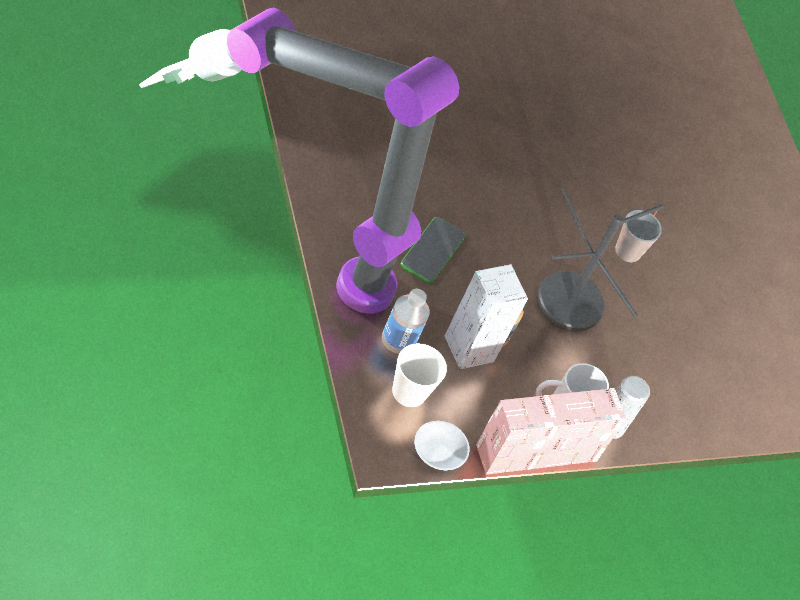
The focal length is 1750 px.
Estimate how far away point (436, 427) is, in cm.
300.3
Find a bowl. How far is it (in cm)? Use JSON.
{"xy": [442, 445], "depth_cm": 299.7}
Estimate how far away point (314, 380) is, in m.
4.042
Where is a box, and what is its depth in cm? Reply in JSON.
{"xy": [550, 430], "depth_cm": 290.8}
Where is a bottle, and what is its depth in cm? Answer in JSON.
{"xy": [406, 321], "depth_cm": 301.1}
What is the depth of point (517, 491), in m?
4.007
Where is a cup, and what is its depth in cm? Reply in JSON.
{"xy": [637, 236], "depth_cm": 314.1}
